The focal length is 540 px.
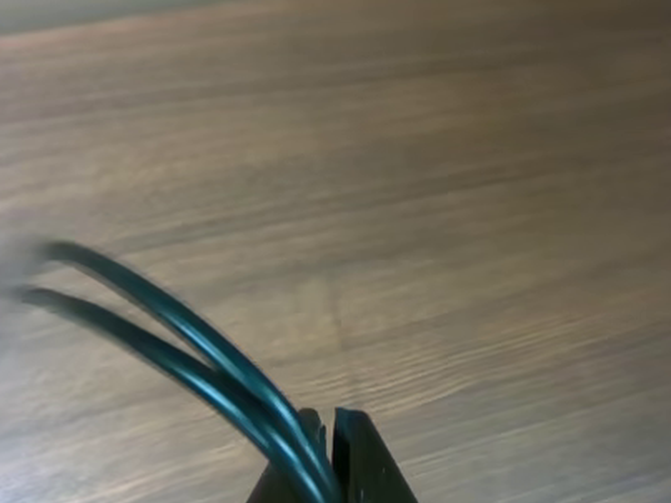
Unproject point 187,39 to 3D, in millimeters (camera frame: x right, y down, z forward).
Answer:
(-128, -183, 460)

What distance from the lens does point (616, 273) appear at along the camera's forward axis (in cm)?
39.1

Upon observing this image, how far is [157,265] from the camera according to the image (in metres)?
0.361

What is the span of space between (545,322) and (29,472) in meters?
0.327

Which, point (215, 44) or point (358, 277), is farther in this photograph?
point (215, 44)

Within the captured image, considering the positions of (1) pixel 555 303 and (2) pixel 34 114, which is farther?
(2) pixel 34 114

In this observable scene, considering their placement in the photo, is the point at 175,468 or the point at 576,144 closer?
the point at 175,468

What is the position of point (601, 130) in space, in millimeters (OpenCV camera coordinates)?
(228, -103, 456)

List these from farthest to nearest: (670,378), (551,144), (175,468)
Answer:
(551,144)
(670,378)
(175,468)

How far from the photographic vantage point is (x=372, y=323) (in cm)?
35.6

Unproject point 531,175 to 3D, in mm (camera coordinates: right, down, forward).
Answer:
(156, -60, 426)

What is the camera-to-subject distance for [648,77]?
0.492m

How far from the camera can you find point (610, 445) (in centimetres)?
33.3

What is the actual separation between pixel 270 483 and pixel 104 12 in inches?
20.11

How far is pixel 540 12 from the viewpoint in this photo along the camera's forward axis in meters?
0.522

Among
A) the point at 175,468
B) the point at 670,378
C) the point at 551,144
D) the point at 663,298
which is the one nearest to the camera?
the point at 175,468

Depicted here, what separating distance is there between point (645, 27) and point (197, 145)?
45.3cm

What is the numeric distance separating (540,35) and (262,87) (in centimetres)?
27.2

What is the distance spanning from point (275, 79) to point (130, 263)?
196 millimetres

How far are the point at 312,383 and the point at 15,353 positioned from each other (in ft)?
0.591

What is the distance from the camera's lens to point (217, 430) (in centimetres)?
31.7

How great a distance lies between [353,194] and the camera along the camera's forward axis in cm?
40.2

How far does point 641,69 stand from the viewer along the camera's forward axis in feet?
1.633
